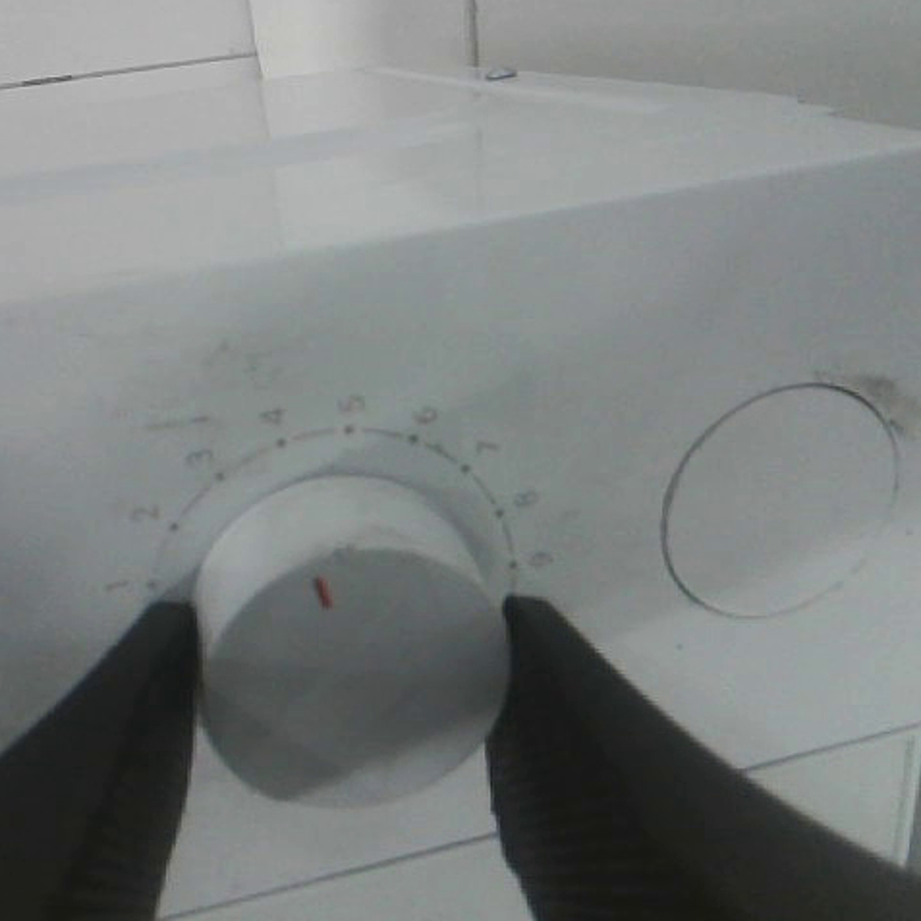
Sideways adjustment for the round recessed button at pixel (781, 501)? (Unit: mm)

Maybe 62 mm to the right.

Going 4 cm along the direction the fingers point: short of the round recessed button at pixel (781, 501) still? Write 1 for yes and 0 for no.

0

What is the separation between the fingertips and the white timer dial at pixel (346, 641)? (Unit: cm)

1.6 cm.

